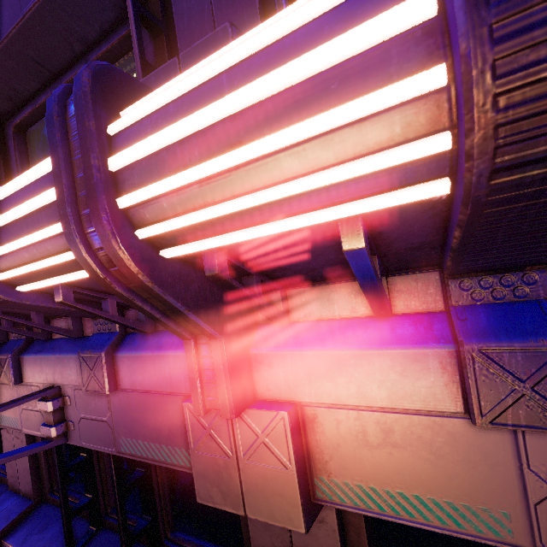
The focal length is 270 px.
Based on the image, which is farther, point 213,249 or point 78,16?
point 78,16

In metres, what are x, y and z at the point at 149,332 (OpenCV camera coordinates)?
(-1.12, 0.53, 2.47)

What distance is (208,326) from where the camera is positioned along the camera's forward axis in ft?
5.17

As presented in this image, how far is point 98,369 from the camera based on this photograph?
2525mm

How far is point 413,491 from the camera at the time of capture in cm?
150

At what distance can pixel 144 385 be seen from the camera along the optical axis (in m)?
2.40

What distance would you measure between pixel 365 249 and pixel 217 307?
3.25 feet

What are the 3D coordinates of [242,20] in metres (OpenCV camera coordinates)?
(-0.26, -2.10, 2.28)

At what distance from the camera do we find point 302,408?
1.77 meters

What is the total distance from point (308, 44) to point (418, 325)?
4.58 ft

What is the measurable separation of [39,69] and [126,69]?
1275 millimetres

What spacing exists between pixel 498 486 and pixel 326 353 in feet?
3.30

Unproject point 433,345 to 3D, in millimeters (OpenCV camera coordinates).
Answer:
(830, 374, 1417)

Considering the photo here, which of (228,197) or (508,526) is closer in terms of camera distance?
(228,197)

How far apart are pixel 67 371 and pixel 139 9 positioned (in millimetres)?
3631

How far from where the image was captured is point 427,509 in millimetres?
1475

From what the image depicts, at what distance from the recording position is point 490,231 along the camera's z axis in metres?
0.91

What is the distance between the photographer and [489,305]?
1.35 metres

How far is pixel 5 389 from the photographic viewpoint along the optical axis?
3639mm

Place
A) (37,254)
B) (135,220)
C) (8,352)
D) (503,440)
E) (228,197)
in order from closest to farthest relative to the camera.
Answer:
(228,197)
(135,220)
(503,440)
(37,254)
(8,352)

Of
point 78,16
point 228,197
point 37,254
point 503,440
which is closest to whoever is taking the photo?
point 228,197

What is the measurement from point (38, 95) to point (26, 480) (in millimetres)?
5924

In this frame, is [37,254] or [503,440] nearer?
[503,440]
